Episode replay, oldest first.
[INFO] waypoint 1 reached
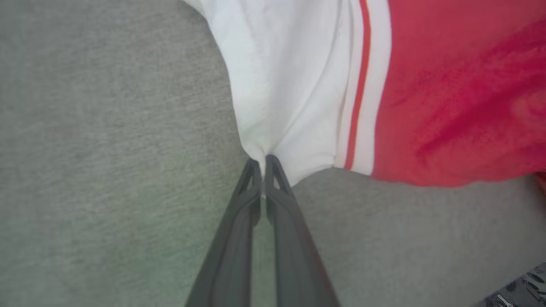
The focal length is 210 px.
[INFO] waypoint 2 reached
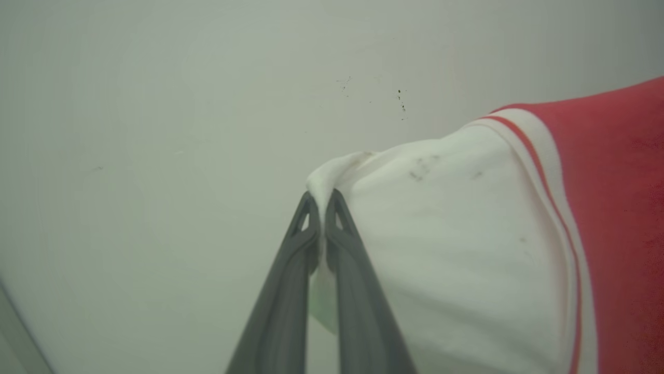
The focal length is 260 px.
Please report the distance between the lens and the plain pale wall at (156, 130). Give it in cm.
43.8

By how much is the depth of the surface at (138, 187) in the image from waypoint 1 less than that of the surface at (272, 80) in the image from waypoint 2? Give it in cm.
34.6

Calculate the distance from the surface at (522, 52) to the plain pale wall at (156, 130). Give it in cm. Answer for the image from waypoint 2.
64.4

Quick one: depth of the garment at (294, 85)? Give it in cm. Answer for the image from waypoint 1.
10.5

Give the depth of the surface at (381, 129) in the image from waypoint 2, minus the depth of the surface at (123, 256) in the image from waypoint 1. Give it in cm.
33.1

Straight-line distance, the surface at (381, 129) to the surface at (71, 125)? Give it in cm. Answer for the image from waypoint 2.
54.5

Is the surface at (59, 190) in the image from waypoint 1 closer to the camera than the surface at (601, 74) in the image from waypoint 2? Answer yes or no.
Yes

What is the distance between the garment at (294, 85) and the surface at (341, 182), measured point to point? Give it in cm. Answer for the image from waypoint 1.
5.6

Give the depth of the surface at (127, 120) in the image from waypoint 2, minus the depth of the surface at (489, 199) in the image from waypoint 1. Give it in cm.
31.6

